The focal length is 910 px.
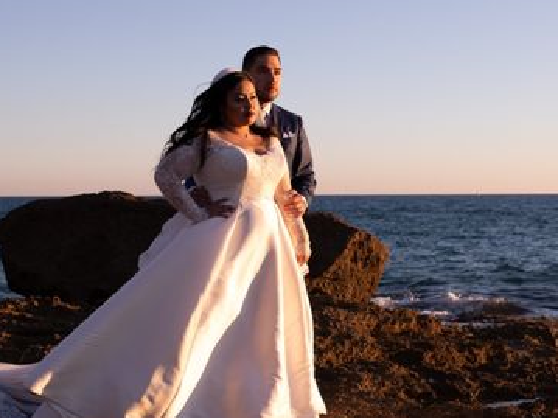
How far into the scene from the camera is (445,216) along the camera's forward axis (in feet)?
254

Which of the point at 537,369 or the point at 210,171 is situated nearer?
the point at 210,171

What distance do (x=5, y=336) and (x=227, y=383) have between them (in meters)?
2.86

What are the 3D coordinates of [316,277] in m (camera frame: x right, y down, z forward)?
(0.43, 0.79, 10.51)

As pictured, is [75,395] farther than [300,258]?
No

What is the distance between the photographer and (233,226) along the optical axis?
5.08m

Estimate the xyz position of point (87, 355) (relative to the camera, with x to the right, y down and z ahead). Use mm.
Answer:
(-972, 746, 4718)

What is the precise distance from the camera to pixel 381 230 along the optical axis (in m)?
53.1

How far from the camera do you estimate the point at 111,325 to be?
4775 mm

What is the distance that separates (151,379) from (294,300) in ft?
3.36

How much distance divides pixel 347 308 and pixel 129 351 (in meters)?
4.09

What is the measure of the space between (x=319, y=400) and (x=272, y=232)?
3.31 feet

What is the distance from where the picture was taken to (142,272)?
4908 mm

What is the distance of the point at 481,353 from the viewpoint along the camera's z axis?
7.38 metres

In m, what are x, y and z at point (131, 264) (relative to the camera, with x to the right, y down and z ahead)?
(-1.80, 0.68, 11.26)

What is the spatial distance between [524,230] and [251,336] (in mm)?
47727

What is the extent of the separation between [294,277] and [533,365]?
2811 mm

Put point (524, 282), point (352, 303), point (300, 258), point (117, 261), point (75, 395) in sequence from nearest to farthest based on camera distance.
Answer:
point (75, 395) < point (300, 258) < point (352, 303) < point (117, 261) < point (524, 282)

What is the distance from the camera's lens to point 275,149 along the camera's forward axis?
5.45 m

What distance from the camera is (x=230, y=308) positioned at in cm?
497

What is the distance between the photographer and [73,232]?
12018 millimetres

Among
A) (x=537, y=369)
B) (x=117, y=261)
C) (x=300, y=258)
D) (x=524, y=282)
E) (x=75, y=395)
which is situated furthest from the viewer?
(x=524, y=282)

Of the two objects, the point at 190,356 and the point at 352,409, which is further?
the point at 352,409
